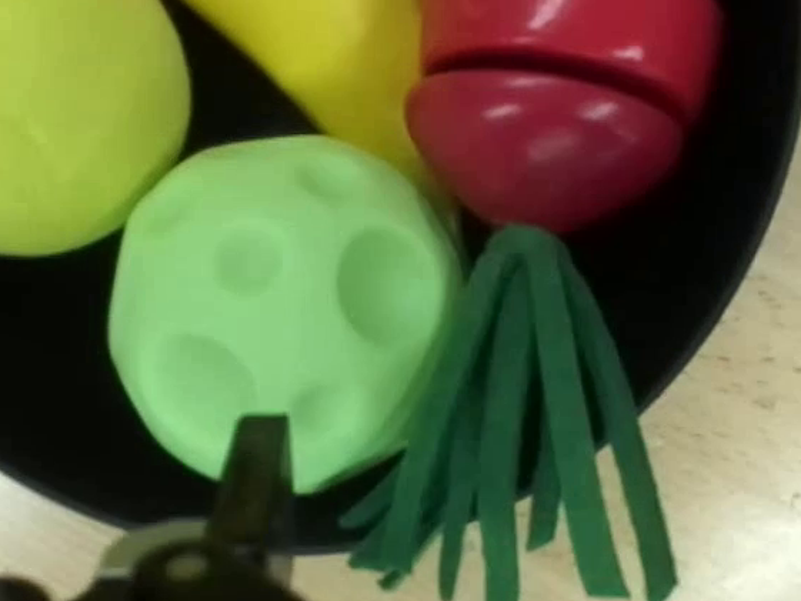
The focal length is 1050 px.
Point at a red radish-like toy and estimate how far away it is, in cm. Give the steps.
Location: (568, 17)
Endpoints: (424, 69), (713, 69)
Size in the image = 713 - 424 = 289 px
Physical size ≈ 4.7 cm
Depth = focal length · physical size / size in the image = 1050 · 4.7 / 289 = 17.1 cm
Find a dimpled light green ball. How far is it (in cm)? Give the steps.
Location: (283, 300)
Endpoints: (119, 257), (430, 361)
Size in the image = √((430 - 119)² + (361 - 257)²) = 328 px
Physical size ≈ 5.5 cm
Depth = focal length · physical size / size in the image = 1050 · 5.5 / 328 = 17.6 cm
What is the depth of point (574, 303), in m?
0.174
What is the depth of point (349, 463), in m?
0.179
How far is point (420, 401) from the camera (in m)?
0.176
